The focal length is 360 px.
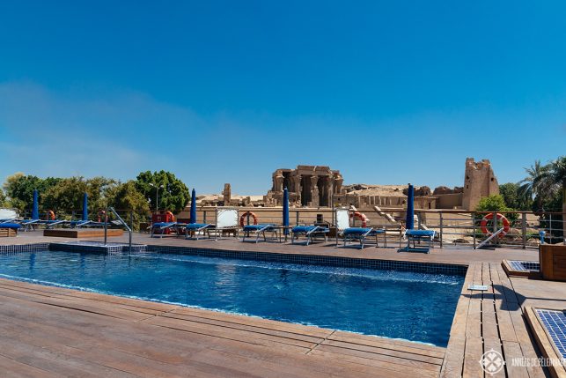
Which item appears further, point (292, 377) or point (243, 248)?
point (243, 248)

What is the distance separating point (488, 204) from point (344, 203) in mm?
20894

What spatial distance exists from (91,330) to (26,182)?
51.9 metres

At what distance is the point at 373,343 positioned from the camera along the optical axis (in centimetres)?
254

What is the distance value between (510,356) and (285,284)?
4.52 metres

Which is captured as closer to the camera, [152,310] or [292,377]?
[292,377]

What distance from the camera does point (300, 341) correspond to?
2.59 m

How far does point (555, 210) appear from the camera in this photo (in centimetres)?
3138

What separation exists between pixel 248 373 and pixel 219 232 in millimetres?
11692

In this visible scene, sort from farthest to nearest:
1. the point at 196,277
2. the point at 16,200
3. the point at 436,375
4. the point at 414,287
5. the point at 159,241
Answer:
1. the point at 16,200
2. the point at 159,241
3. the point at 196,277
4. the point at 414,287
5. the point at 436,375

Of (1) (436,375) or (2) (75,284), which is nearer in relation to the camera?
(1) (436,375)

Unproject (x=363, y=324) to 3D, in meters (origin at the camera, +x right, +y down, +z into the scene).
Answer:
(0.97, 1.62, 4.29)

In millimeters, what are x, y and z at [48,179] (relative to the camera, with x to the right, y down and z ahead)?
(-29814, -1233, 45688)

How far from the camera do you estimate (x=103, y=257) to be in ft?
31.9

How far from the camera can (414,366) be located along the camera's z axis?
2129 millimetres

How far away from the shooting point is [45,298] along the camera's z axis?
12.8 feet

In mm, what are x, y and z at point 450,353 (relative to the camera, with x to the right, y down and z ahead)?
(1085, 1068, 2328)

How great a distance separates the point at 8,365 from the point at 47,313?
1.25m

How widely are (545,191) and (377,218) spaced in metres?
13.9

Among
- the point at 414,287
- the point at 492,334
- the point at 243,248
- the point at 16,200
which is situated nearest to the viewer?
the point at 492,334

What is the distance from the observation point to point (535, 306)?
344cm

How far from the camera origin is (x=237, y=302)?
5.26 m

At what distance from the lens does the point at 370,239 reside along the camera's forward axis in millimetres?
12102
